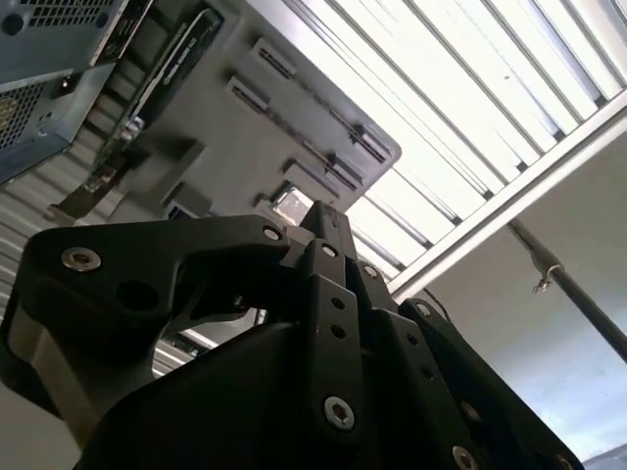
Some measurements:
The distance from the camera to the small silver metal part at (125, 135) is 28.2 centimeters.
